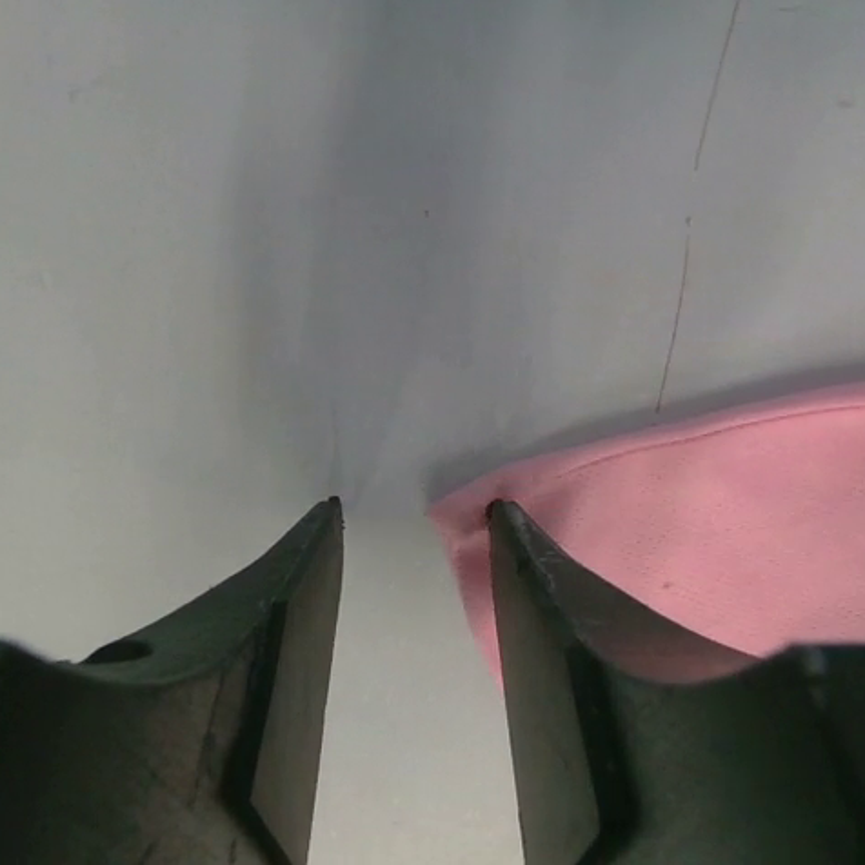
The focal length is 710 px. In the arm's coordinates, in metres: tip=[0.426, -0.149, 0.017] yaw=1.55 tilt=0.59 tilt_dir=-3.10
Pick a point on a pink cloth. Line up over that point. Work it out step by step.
Pink cloth: pixel (829, 515)
Where the gripper would land: (414, 509)
Gap right in the image ~ 0.088 m
Gap up in the image ~ 0.000 m
Image right, in the arm's axes = (cos(yaw), sin(yaw)) = (cos(1.55), sin(1.55)) = (0.021, 1.000)
Image up, in the arm's axes = (-sin(yaw), cos(yaw)) = (-1.000, 0.021)
Move = gap right * image right + gap up * image up = 0.088 * (0.021, 1.000) + 0.000 * (-1.000, 0.021) = (0.002, 0.088) m
Target = tip + move = (0.426, -0.149) + (0.002, 0.088) = (0.428, -0.061) m
Length of the move = sqrt(0.002**2 + 0.088**2) = 0.088 m
Lined up before moving (within 0.02 m)? 0.088 >= 0.02, so no
